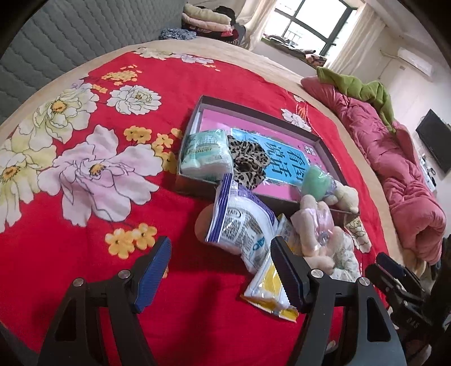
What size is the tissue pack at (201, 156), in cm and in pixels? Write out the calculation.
True size ~ 5.7 cm
Endpoints: (179, 156), (231, 156)
Size in pixels = 231 - 179 = 52 px
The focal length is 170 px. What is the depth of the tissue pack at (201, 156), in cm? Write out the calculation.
Distance from the camera = focal length * true size / size in pixels = 170 * 5.7 / 52 = 18.6 cm
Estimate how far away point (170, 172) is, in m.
0.20
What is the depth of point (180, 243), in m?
0.15
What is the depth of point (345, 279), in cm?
15.5
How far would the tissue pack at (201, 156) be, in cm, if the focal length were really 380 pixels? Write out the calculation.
Distance from the camera = focal length * true size / size in pixels = 380 * 5.7 / 52 = 41.7 cm
